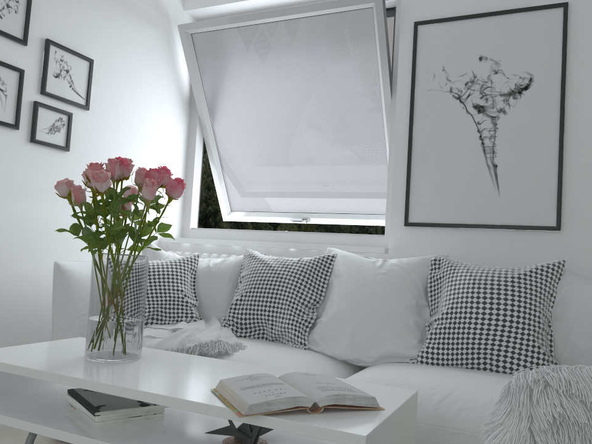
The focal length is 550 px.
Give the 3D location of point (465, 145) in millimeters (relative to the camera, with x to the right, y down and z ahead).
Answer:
(837, -379, 2735)

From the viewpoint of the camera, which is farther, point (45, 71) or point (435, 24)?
point (435, 24)

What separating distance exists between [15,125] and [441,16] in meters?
2.13

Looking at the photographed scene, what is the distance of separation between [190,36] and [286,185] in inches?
43.6

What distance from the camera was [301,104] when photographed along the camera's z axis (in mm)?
3325

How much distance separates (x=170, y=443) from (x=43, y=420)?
1.23 ft

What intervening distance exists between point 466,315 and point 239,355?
0.89m

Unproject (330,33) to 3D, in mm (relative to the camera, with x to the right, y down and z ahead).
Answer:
(191, -1050, 3072)

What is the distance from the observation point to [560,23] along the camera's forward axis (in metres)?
2.60

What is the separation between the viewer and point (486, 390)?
1757mm

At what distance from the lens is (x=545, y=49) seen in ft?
8.59

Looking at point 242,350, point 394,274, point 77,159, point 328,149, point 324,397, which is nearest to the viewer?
point 324,397

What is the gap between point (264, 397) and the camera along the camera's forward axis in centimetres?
115

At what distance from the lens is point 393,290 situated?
2318mm

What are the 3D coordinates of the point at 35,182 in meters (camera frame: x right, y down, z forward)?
(-1.22, -0.18, 2.56)

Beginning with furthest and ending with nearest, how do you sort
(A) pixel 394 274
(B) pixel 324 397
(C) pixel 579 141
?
(C) pixel 579 141, (A) pixel 394 274, (B) pixel 324 397

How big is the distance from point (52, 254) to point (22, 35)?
1016 mm

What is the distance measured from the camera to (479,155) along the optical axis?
2.70m

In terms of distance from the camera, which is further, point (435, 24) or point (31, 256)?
point (435, 24)

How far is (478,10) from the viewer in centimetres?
277

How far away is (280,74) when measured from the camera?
3299mm

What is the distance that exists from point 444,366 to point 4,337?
1.89 meters

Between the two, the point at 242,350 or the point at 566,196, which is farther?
the point at 566,196
